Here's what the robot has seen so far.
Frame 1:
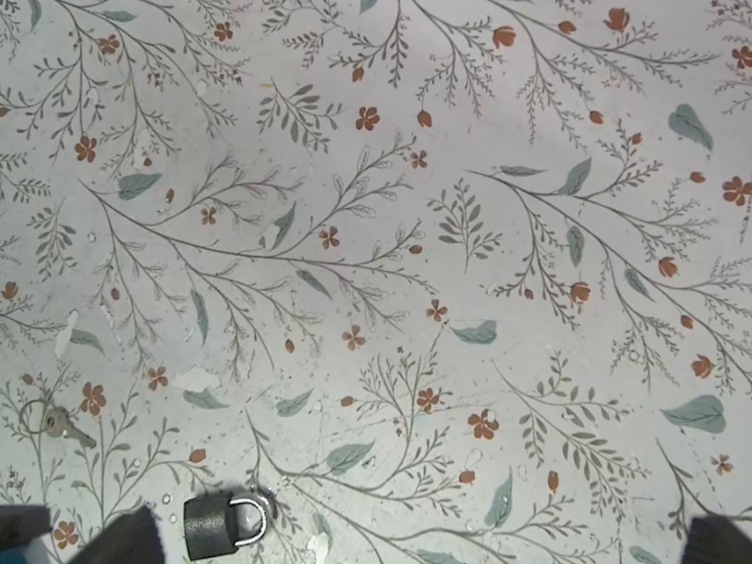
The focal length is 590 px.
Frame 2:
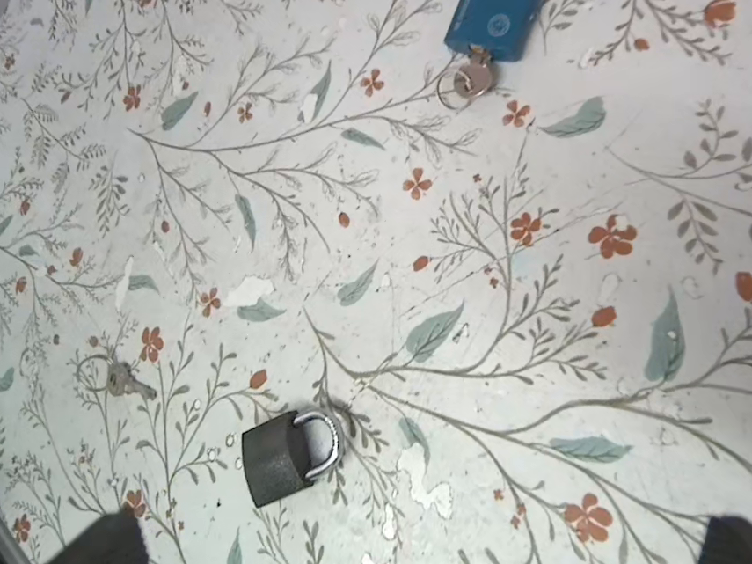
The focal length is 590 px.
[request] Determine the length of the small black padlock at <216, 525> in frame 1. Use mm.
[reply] 52 millimeters
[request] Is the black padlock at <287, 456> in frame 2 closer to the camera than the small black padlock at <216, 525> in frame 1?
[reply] yes
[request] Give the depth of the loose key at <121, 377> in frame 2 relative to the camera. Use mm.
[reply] 334 millimeters
